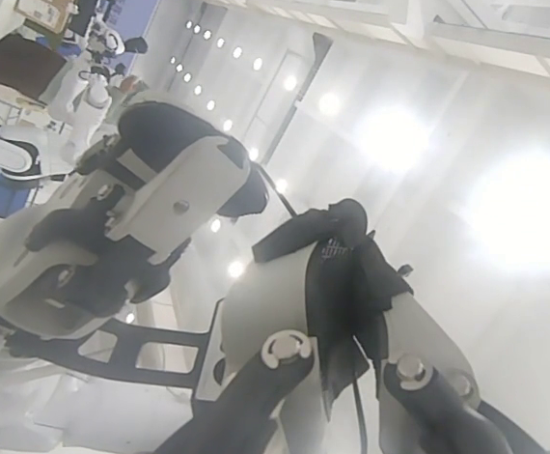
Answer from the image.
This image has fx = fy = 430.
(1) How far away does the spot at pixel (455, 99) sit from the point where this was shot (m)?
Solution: 4.944m.
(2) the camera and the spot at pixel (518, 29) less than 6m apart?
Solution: Yes.
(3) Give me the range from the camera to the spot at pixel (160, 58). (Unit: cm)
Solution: 749.7cm.
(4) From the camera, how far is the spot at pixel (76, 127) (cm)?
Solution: 226.7cm.
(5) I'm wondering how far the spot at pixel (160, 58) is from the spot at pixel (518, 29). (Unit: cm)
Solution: 533.8cm.
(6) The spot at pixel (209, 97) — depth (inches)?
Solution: 310.2in.
